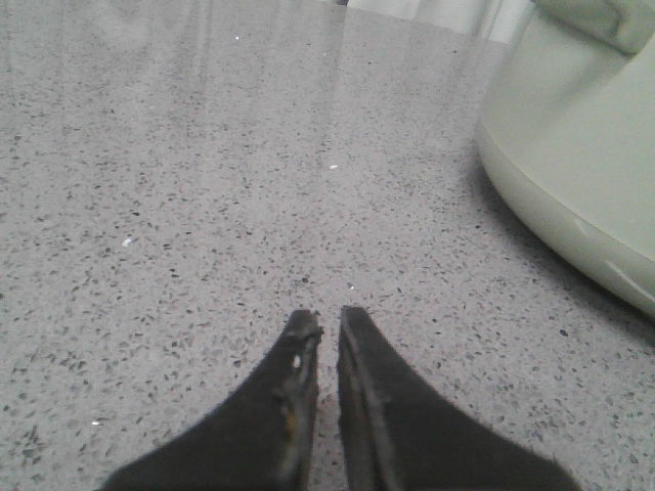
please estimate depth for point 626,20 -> 15.9 centimetres
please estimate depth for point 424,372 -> 17.1 centimetres
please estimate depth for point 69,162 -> 22.6 centimetres
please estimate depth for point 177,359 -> 15.5 centimetres
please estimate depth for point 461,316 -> 19.7 centimetres
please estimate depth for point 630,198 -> 17.2 centimetres
